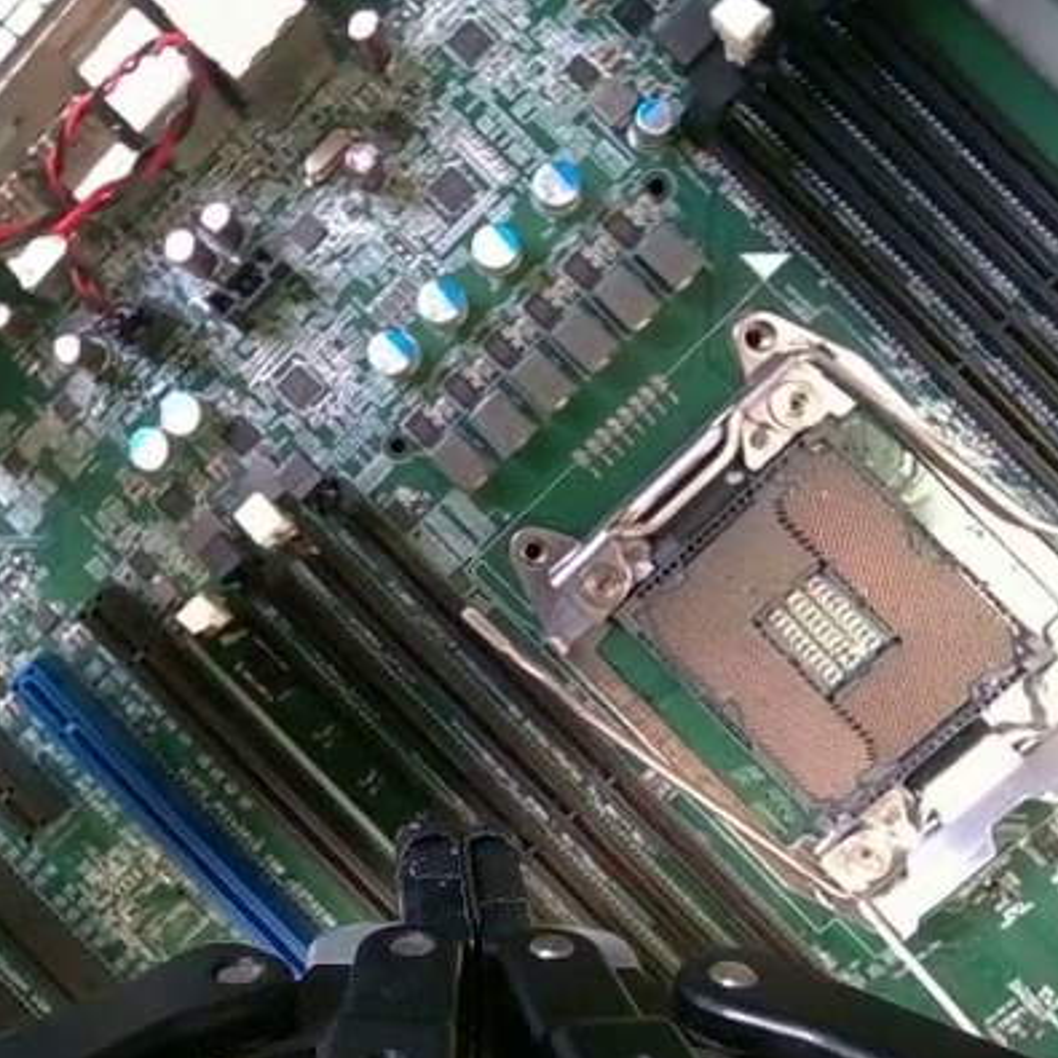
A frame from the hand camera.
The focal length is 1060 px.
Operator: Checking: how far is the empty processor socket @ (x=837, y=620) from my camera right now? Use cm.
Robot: 19.4 centimetres
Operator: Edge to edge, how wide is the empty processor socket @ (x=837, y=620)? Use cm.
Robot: 5.8 centimetres
